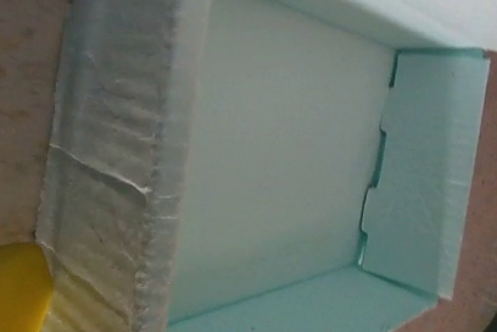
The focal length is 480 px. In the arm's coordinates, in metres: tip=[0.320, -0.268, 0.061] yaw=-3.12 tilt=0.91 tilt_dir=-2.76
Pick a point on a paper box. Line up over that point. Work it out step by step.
Paper box: at (289, 161)
Where the gripper would land: (140, 208)
Error right in the image ~ 0.060 m
Error up in the image ~ -0.002 m
Image right, in the arm's axes = (cos(yaw), sin(yaw)) = (cos(-3.12), sin(-3.12)) = (-1.000, -0.022)
Image up, in the arm's axes = (-sin(yaw), cos(yaw)) = (0.022, -1.000)
Move = error right * image right + error up * image up = 0.060 * (-1.000, -0.022) + (-0.002) * (0.022, -1.000) = (-0.060, 0.001) m
Target = tip + move = (0.320, -0.268) + (-0.060, 0.001) = (0.260, -0.267) m
Distance to move = sqrt((-0.060)**2 + 0.001**2) = 0.060 m
Lined up before the move (within 0.02 m)? 0.060 >= 0.02, so no
